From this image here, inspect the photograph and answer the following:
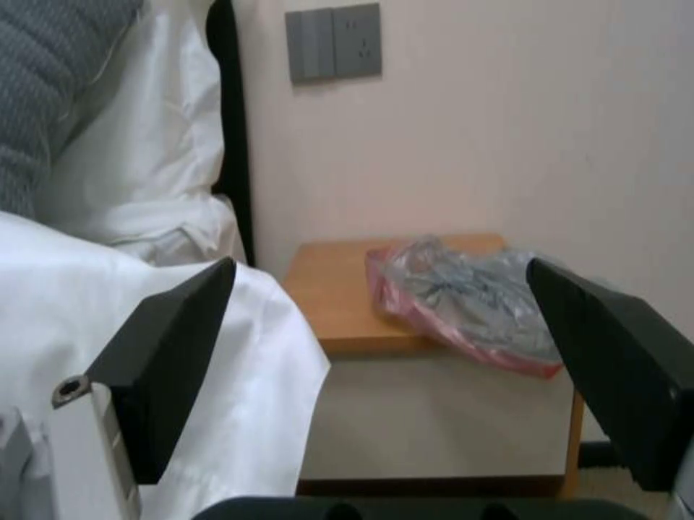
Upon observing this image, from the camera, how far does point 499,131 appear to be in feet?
2.176

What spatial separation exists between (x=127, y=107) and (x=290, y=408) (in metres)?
0.457

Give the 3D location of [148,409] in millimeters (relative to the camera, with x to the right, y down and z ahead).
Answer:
(-41, 23, 72)

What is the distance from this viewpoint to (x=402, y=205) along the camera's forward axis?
0.699 meters

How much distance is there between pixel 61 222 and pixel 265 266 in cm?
36.5

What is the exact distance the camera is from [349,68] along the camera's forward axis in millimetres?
648

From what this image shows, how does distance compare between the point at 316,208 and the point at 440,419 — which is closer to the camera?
the point at 440,419

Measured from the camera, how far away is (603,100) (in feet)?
2.110

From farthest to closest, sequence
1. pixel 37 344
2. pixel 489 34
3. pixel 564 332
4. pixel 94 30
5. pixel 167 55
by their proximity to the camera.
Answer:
1. pixel 489 34
2. pixel 167 55
3. pixel 94 30
4. pixel 37 344
5. pixel 564 332

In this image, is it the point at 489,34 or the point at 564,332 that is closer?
the point at 564,332

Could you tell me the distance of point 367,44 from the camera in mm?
639

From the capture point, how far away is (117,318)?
0.458ft

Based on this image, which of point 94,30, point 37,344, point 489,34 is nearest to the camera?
point 37,344

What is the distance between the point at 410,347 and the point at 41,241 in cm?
31.3

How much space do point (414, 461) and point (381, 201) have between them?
15.01 inches

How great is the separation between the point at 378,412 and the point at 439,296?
0.126 metres

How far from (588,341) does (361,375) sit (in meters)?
0.330

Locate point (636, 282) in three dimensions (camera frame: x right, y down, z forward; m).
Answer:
(0.586, 0.033, 0.707)

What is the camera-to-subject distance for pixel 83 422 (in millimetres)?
62

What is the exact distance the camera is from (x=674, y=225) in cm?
68.1

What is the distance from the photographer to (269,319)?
0.515ft

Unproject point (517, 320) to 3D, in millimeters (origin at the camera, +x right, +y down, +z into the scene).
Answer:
(172, 45, 356)

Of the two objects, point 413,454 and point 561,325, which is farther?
point 413,454
